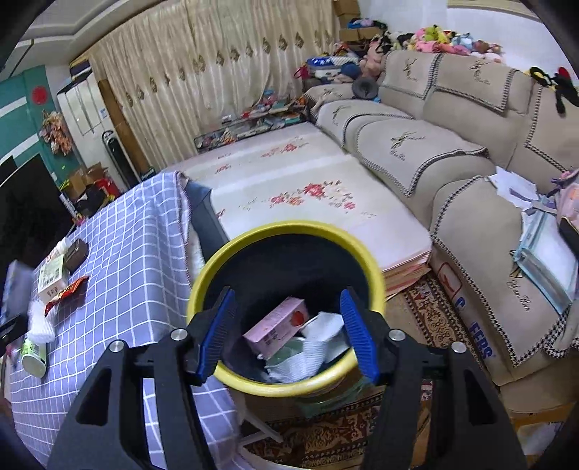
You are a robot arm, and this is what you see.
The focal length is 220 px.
- In terms of distance from the camera, does the point at [271, 366] exceed the point at [206, 393]?
- yes
- Tell which is farther away: the point at [270, 414] or the point at [226, 423].
- the point at [270, 414]
- Point to a pink box.
- [277, 324]
- Point to a sofa.
- [416, 152]
